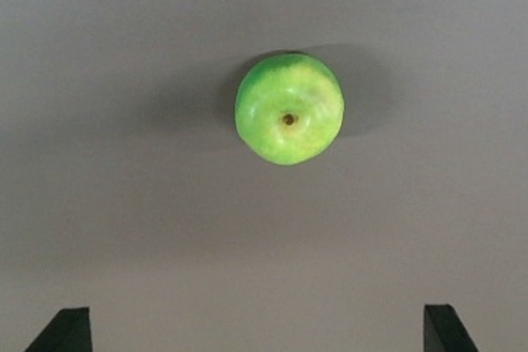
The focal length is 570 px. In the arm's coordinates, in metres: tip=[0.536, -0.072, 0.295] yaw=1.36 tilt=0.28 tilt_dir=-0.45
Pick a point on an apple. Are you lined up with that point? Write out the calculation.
Apple: pixel (289, 97)
Where the gripper would land: (301, 50)
Error right in the picture ≈ -0.006 m
Error up in the picture ≈ -0.023 m
Picture right, in the arm's axes = (cos(yaw), sin(yaw)) = (cos(1.36), sin(1.36)) = (0.209, 0.978)
Picture up, in the arm's axes = (-sin(yaw), cos(yaw)) = (-0.978, 0.209)
Move = error right × picture right + error up × picture up = -0.006 × (0.209, 0.978) + (-0.023) × (-0.978, 0.209) = (0.021, -0.011) m
Goal = tip + move = (0.536, -0.072) + (0.021, -0.011) = (0.557, -0.083) m
Distance to move = √(0.021² + (-0.011)²) = 0.024 m
Lined up (within 0.02 m)? 0.024 ≥ 0.02, so no
